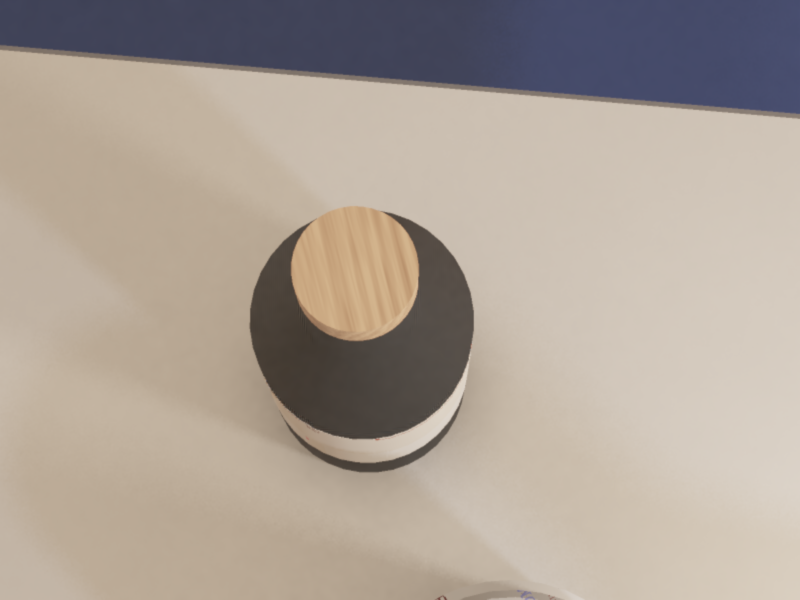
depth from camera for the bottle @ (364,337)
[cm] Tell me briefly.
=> I'd say 70.7 cm.
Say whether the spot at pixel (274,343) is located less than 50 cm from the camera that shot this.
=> No
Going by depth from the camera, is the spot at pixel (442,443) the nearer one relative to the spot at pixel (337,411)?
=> No
